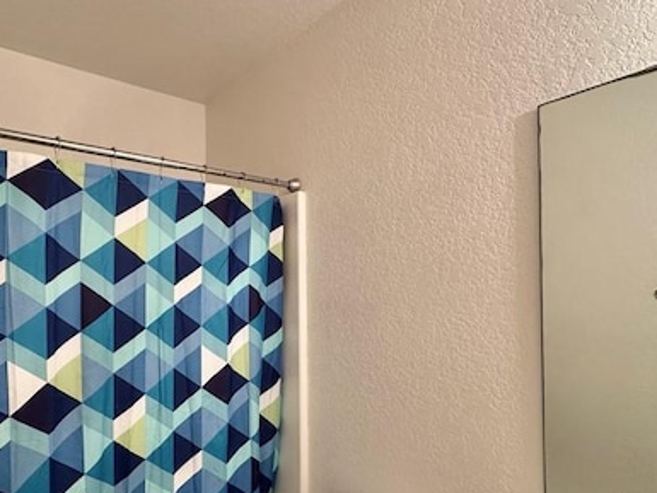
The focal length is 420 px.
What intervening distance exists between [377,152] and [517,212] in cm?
44

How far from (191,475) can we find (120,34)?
1529 millimetres

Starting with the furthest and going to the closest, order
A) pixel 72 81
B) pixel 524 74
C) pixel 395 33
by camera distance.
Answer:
pixel 72 81
pixel 395 33
pixel 524 74

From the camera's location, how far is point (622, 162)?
0.95m

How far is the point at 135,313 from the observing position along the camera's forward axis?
3.60 ft

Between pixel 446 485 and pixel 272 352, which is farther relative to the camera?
pixel 272 352

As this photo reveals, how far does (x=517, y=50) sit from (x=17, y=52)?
5.44ft

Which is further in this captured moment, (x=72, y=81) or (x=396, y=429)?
(x=72, y=81)

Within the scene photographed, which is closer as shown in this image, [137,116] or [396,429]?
[396,429]

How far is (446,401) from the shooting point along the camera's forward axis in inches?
43.0

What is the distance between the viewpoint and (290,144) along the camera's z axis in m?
1.58

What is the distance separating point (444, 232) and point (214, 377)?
794 millimetres

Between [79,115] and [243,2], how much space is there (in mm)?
817

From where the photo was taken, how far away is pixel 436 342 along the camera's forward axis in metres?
1.13

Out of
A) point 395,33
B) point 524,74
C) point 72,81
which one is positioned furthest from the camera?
point 72,81

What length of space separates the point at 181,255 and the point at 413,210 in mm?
675

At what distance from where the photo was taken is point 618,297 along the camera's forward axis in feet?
3.04

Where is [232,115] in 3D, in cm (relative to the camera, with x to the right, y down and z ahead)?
(-44, -56, 188)

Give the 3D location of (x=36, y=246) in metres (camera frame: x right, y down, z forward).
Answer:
(-0.73, 0.00, 0.94)

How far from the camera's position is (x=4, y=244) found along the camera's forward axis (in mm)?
889

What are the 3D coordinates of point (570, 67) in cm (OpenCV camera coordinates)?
(47, -35, 101)

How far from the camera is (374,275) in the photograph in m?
1.29

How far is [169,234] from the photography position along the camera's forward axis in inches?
47.2
